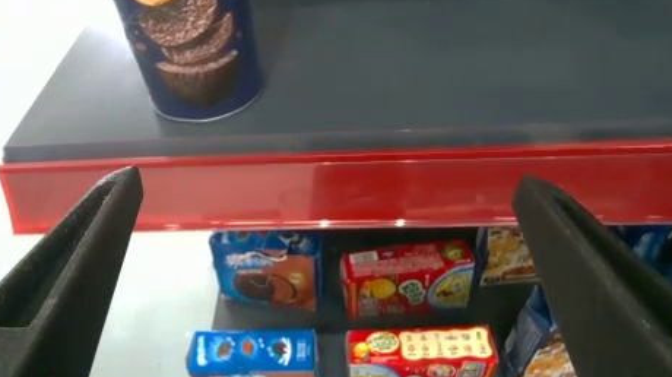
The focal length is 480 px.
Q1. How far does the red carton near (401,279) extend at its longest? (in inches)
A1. 5.9 inches

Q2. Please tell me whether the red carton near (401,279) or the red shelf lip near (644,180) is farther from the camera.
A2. The red carton

